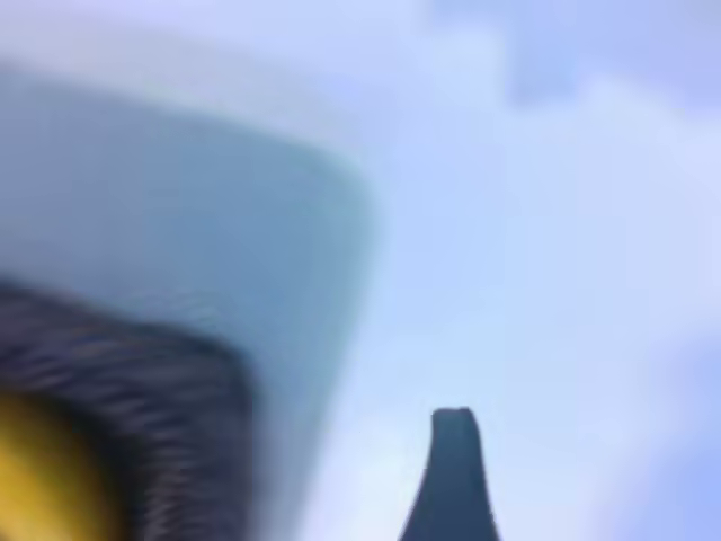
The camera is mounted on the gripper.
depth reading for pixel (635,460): 10.6 in.
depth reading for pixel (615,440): 10.6 in.
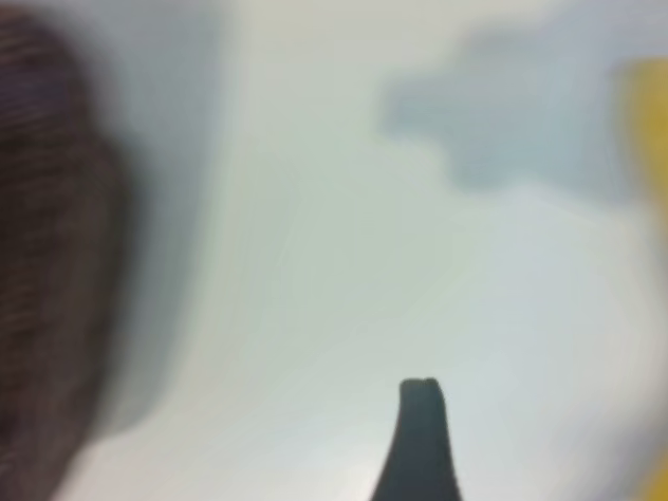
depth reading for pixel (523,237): 10.7 in.
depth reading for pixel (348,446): 10.8 in.
